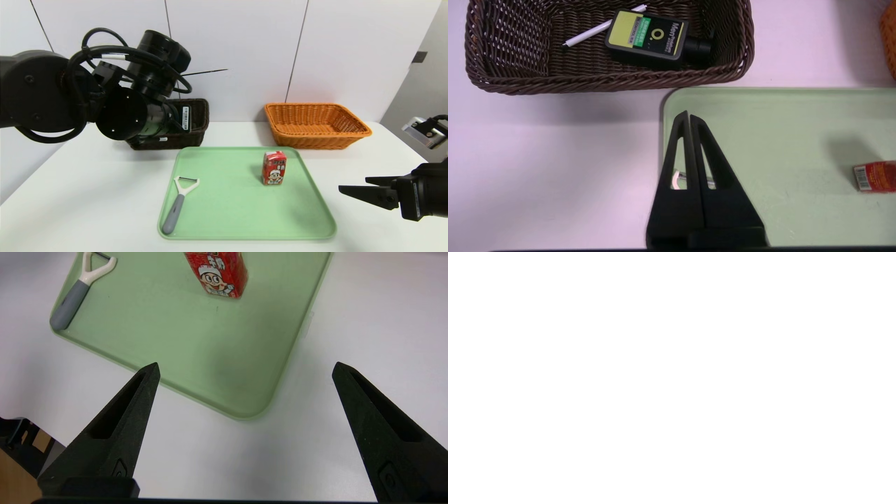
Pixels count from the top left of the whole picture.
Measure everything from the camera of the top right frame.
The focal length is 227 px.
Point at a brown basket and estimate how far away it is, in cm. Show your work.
Location: (605, 79)
Opposite edges: (465, 47), (754, 47)
Size in pixels = 754 − 465 = 289 px
True size ≈ 29.8 cm
Distance = focal length × true size / size in pixels = 227 × 29.8 / 289 = 23.4 cm
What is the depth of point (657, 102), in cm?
32.3
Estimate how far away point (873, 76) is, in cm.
32.2
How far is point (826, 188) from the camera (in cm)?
28.4
